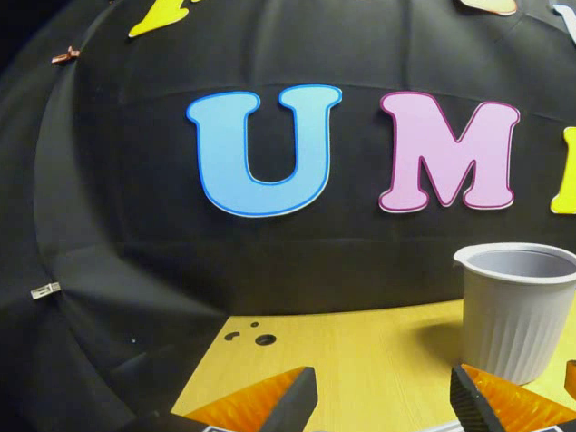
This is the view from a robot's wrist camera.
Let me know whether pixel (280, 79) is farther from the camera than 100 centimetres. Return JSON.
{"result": false}

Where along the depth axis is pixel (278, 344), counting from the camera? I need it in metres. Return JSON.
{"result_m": 0.661}

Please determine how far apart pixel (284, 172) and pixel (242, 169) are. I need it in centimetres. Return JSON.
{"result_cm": 9.3}

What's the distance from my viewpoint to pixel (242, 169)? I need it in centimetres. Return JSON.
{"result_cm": 62.9}

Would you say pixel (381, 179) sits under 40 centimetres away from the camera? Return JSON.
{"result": false}

